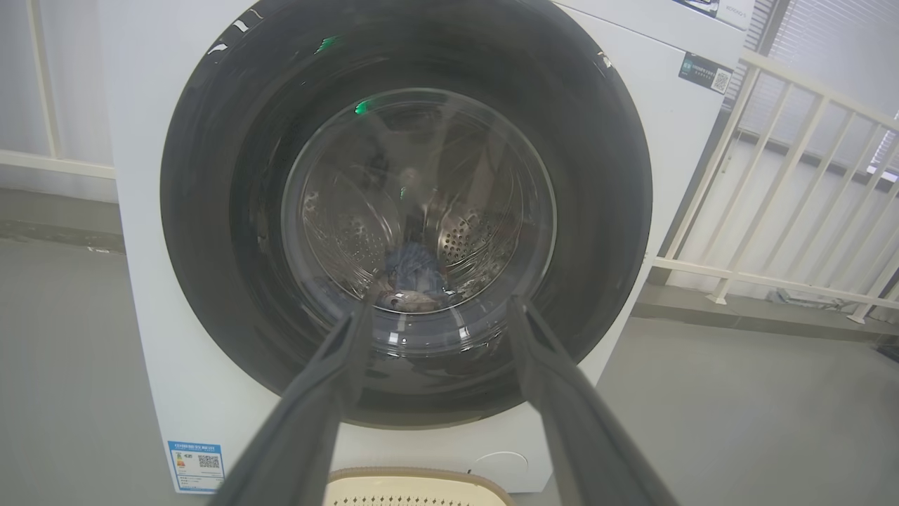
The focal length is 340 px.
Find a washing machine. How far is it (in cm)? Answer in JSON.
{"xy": [429, 152], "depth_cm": 35.5}
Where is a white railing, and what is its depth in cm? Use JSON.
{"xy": [735, 273], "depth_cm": 150.0}
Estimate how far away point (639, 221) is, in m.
0.35
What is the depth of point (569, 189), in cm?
35.4
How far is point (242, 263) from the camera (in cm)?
33.1
